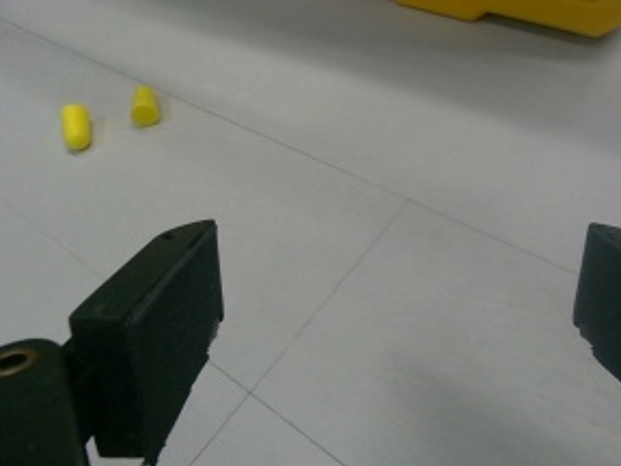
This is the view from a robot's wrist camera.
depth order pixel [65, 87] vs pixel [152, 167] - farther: pixel [65, 87]
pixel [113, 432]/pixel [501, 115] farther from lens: pixel [501, 115]
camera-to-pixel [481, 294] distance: 15.8cm
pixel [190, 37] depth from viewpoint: 29.5cm
